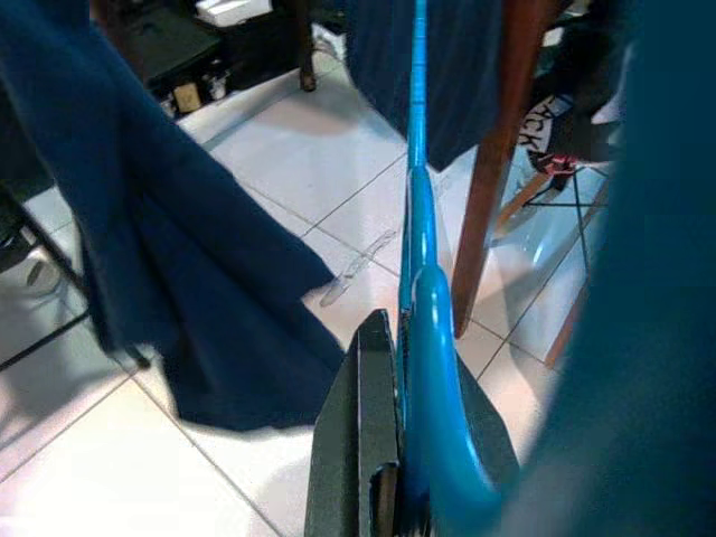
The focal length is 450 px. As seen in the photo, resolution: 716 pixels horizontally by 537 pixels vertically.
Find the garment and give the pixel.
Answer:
(169, 247)

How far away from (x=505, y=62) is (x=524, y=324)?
620 millimetres

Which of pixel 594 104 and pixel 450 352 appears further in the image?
pixel 594 104

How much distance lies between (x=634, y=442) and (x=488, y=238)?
724 millimetres

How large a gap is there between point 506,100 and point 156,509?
2.747 ft

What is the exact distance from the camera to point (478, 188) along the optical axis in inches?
25.50

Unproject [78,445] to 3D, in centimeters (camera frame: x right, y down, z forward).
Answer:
(-52.4, 34.5, 84.6)

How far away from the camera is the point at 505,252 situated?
44.10 inches

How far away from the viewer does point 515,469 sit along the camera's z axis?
0.219 ft

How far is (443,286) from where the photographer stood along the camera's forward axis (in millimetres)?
74

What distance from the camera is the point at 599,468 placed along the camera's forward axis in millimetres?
37

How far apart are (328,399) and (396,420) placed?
0.53 inches

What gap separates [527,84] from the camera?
0.533 meters

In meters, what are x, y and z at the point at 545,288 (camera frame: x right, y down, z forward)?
(0.430, 0.059, 1.040)

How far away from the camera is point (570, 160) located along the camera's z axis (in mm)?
623

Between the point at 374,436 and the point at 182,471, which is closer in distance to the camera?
the point at 374,436

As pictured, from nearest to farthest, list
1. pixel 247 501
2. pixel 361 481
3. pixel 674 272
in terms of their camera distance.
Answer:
pixel 674 272 < pixel 361 481 < pixel 247 501

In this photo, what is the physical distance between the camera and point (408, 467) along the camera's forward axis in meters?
0.066
